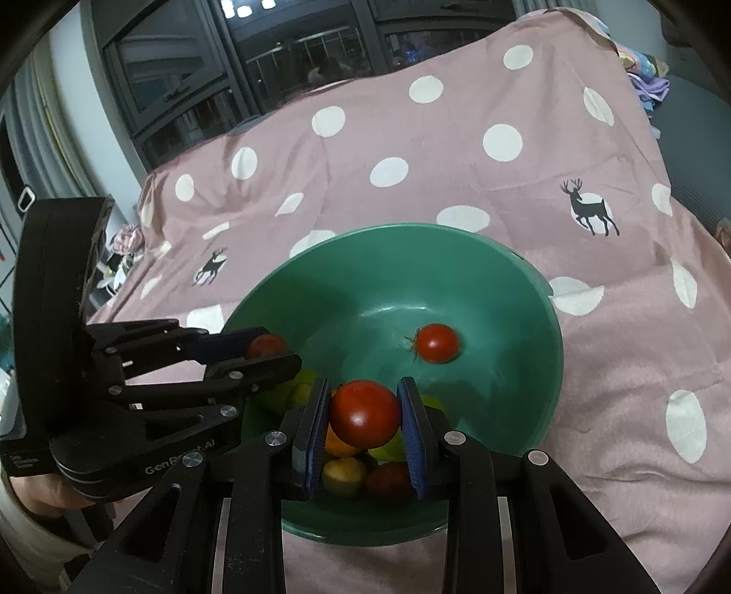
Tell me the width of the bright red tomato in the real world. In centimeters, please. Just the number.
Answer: 2.8
